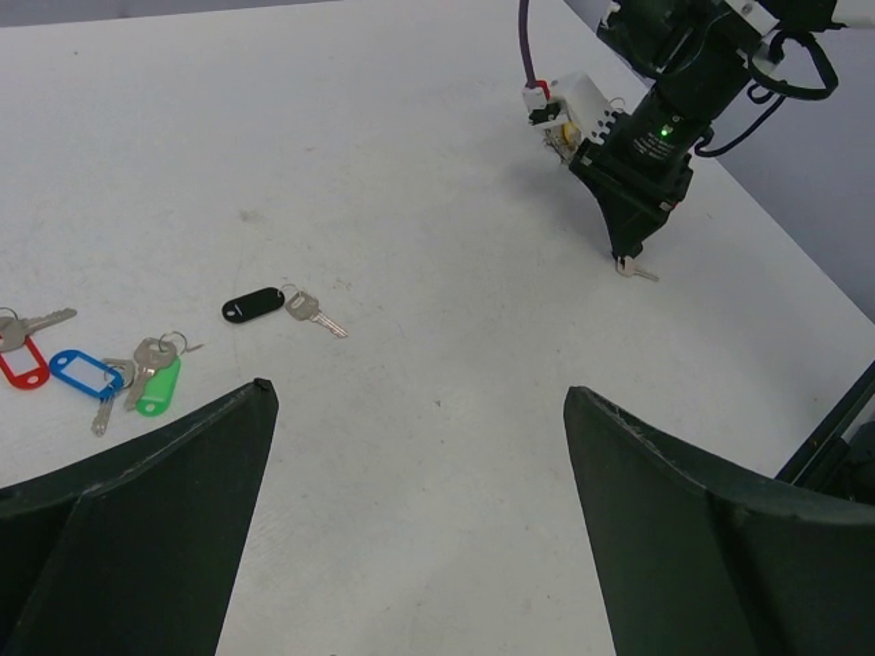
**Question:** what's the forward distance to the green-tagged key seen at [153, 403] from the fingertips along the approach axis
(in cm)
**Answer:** 10.5 centimetres

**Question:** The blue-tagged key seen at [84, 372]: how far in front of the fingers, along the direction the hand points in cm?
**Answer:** 11.7 centimetres

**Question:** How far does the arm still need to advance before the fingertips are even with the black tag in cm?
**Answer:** 18.9 centimetres

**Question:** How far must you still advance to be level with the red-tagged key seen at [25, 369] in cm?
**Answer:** 11.3 centimetres

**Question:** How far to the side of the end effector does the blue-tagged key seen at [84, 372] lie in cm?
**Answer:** left 22.7 centimetres

